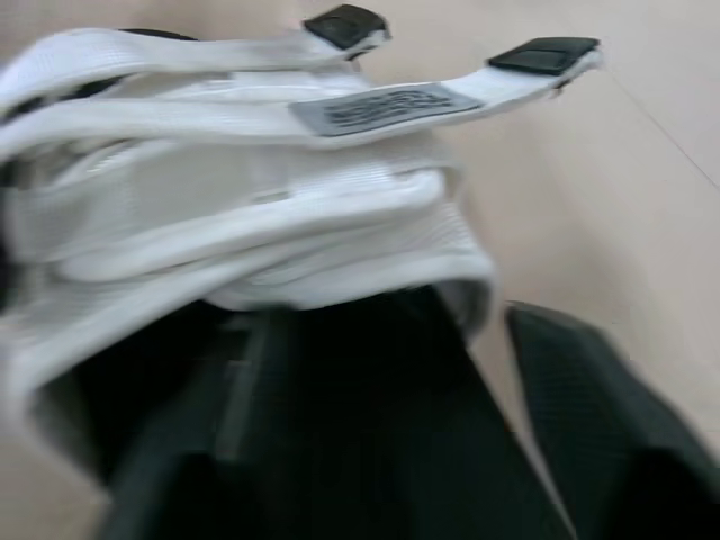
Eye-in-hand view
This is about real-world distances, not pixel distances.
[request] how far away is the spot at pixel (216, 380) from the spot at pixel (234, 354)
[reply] 0.3 in
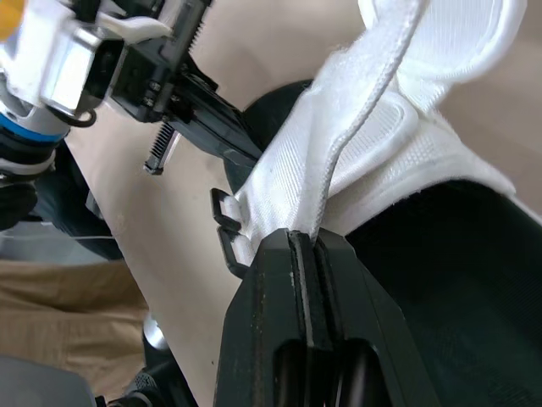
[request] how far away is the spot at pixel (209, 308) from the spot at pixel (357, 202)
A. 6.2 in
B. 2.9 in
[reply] A. 6.2 in
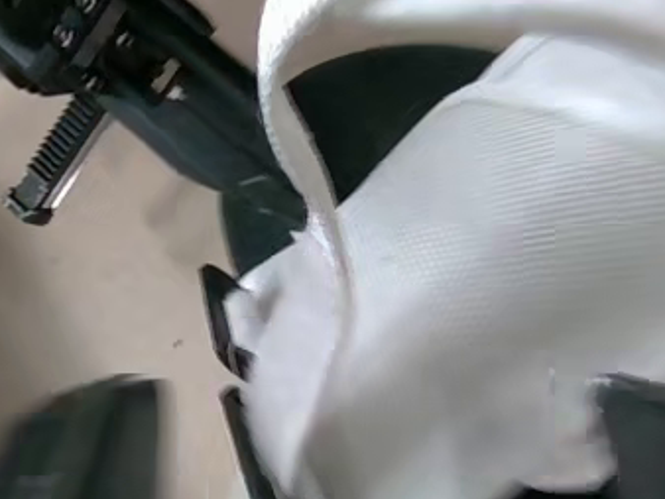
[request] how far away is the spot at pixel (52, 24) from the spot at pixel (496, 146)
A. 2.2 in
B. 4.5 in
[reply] B. 4.5 in
